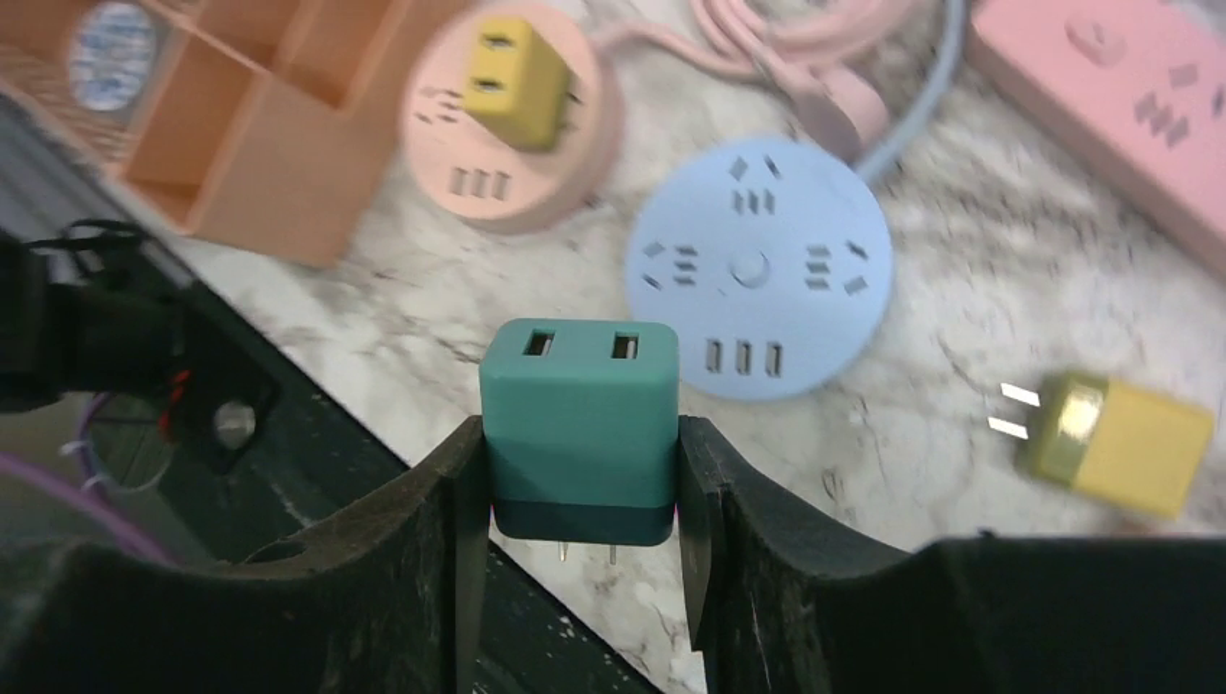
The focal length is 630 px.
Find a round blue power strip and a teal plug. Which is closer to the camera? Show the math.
Round blue power strip: pixel (759, 252), depth ≈ 25.3 cm
Teal plug: pixel (580, 376), depth ≈ 12.0 cm
Depths: 12.0 < 25.3
Closer to the camera: teal plug
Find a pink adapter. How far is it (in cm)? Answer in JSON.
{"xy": [1109, 65], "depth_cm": 21.6}
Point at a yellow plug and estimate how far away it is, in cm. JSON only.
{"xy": [516, 86], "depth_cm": 24.6}
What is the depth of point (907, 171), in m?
0.263
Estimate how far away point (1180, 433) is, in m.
0.204
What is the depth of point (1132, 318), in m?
0.232
